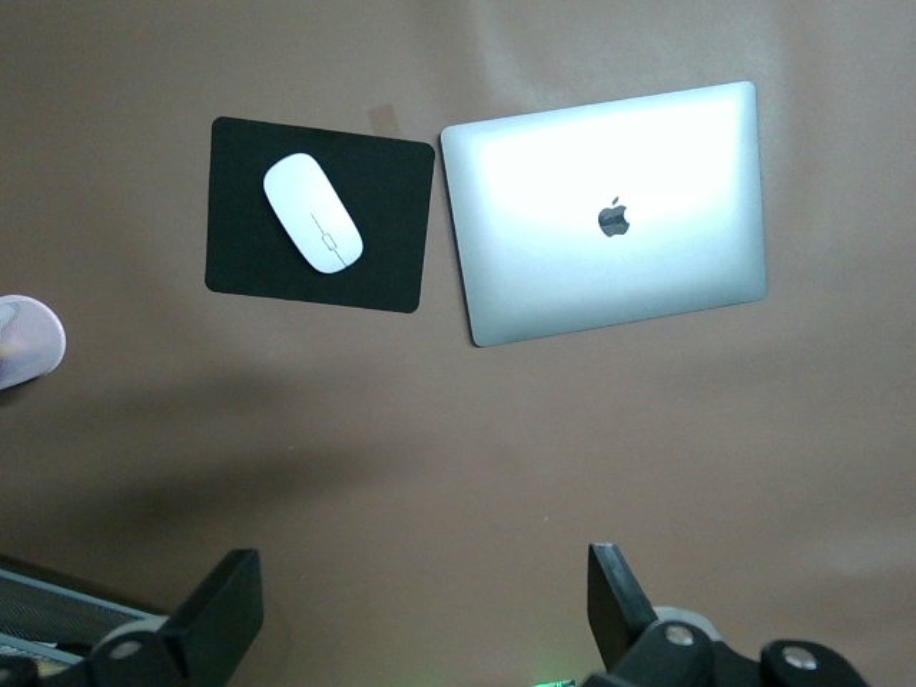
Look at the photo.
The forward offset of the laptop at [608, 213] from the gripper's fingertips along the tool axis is 39 centimeters.
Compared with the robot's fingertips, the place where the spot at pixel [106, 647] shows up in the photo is lower.
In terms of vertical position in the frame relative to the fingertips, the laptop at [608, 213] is further up.
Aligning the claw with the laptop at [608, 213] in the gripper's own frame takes 15 centimeters to the right and 16 centimeters up.
